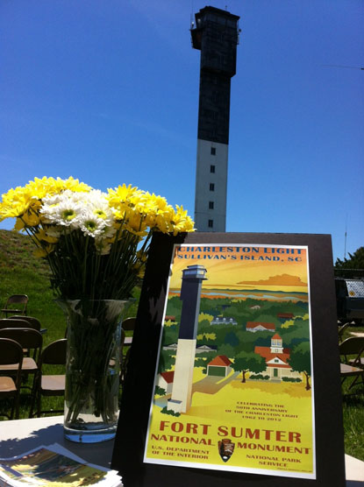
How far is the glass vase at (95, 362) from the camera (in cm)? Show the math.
Opposite edges: (96, 300), (94, 443)
Actual span: about 38.5 cm
Apparent span = sqrt((96 - 94)^2 + (443 - 300)^2) = 143 px
Focal length: about 410 px
Depth = focal length * actual span / apparent span = 410 * 38.5 / 143 = 110.4 cm
